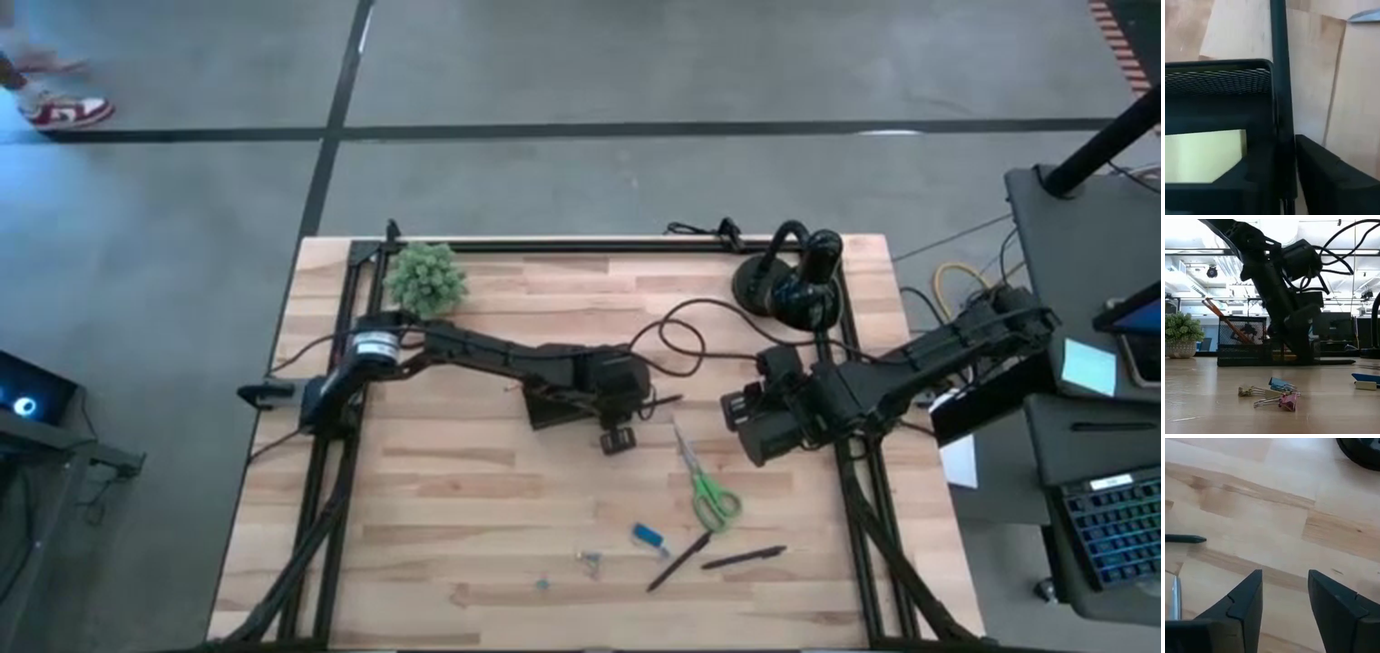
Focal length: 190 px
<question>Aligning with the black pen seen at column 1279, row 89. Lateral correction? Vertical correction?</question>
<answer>3 mm to the left / 29 mm up.</answer>
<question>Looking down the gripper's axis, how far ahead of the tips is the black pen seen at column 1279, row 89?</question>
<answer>~9 mm.</answer>
